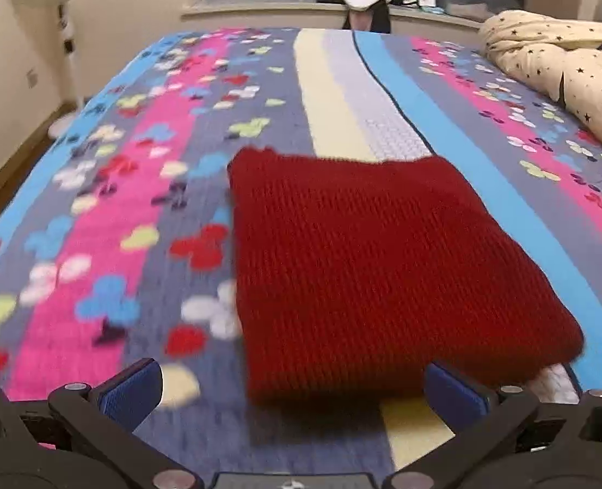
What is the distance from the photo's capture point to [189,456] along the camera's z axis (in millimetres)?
251

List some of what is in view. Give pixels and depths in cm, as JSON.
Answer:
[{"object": "red knit garment", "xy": [379, 266], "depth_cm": 29.8}, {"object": "striped flowered bedspread", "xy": [101, 239], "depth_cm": 43.1}]

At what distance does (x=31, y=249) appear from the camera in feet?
1.353

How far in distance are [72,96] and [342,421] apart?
2.283 meters

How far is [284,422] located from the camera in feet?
0.911

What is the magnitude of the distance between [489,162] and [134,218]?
0.560 meters

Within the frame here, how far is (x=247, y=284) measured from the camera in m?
0.304

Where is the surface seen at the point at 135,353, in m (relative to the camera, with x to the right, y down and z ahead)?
(-0.141, 0.091, 0.314)

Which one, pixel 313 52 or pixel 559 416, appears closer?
pixel 559 416

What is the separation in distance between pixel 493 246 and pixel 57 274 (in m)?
0.432

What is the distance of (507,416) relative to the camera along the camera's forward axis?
0.077 m

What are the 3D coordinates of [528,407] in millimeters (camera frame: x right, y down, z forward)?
(55, 38, 80)

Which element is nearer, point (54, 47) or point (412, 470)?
point (412, 470)

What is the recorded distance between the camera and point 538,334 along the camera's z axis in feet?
0.846

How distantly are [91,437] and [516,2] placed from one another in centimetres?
267.4

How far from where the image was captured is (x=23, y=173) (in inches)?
60.41

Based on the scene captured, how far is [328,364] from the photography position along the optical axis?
24.4 cm

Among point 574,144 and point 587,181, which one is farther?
point 574,144
